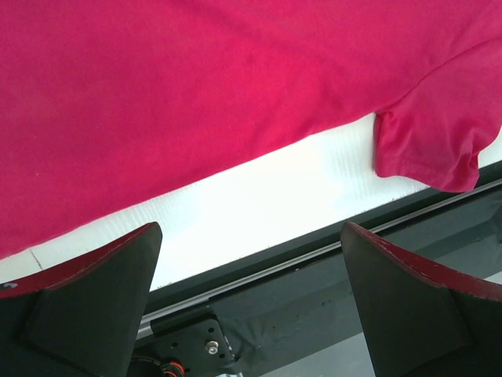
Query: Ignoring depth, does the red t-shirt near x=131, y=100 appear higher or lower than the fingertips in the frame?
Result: higher
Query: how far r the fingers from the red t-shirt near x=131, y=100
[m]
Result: 0.158
